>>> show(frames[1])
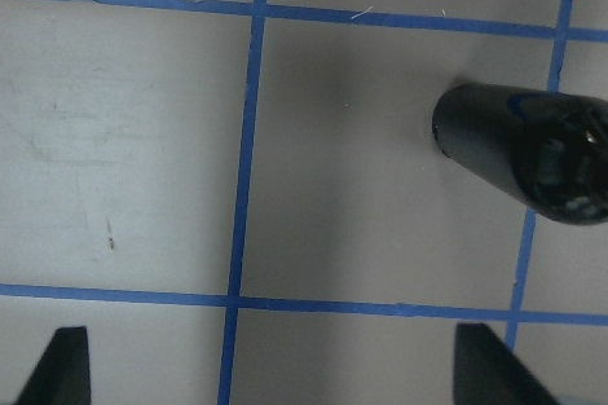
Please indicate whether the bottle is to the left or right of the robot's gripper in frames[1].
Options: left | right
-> right
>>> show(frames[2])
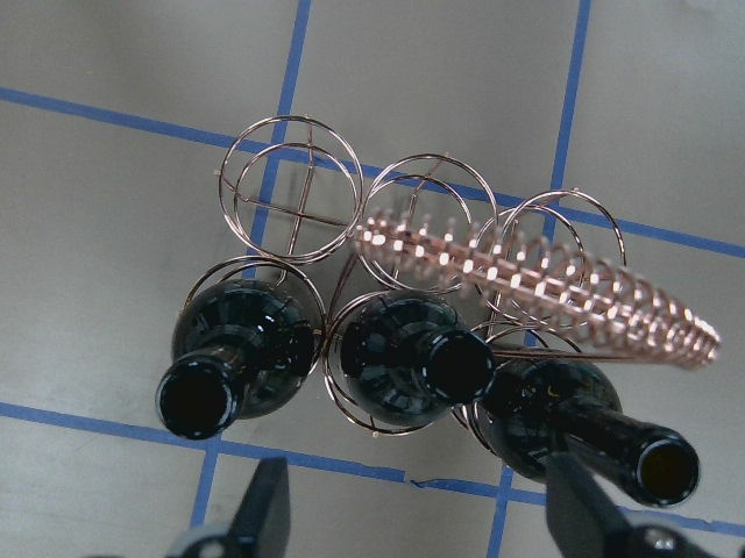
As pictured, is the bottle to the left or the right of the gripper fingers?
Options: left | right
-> left
